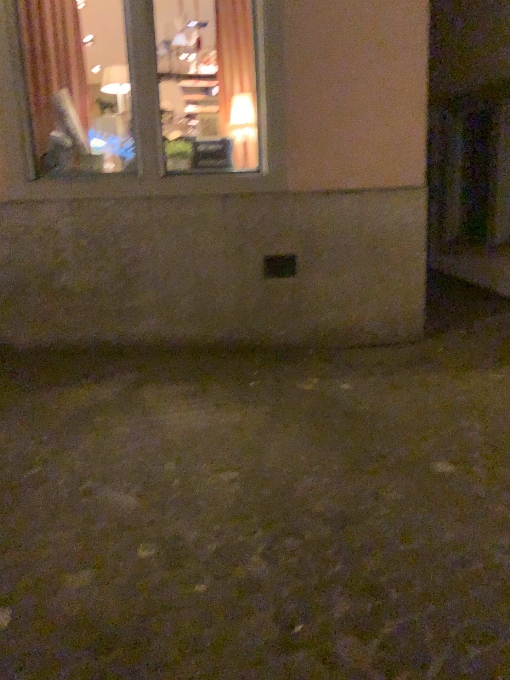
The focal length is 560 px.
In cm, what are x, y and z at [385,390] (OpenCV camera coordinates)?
(96, 42, 412)

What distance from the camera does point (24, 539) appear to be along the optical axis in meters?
2.26

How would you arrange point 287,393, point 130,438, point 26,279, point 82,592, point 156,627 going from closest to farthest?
point 156,627
point 82,592
point 130,438
point 287,393
point 26,279

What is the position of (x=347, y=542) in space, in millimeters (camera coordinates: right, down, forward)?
(386, 859, 2318)

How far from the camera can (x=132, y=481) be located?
9.04 feet

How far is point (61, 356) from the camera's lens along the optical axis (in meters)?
4.78

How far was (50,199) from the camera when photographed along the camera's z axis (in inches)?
179

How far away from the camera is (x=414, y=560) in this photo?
86.8 inches

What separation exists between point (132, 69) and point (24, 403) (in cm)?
274

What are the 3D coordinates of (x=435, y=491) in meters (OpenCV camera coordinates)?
(0.87, 0.76, 2.69)

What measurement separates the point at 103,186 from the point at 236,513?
316 centimetres

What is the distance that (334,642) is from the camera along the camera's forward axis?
1.79m

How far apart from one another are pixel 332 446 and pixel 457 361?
7.13 feet

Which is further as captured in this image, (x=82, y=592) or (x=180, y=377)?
(x=180, y=377)

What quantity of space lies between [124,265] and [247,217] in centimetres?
112

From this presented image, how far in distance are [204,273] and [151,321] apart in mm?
617

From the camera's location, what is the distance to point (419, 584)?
6.80ft

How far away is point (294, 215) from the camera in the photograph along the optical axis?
16.3ft

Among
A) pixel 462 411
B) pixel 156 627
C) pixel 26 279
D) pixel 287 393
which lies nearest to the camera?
pixel 156 627

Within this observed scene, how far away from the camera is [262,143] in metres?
4.88

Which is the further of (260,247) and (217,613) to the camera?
(260,247)

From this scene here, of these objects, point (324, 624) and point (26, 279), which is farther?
point (26, 279)

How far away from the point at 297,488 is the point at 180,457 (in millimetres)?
678
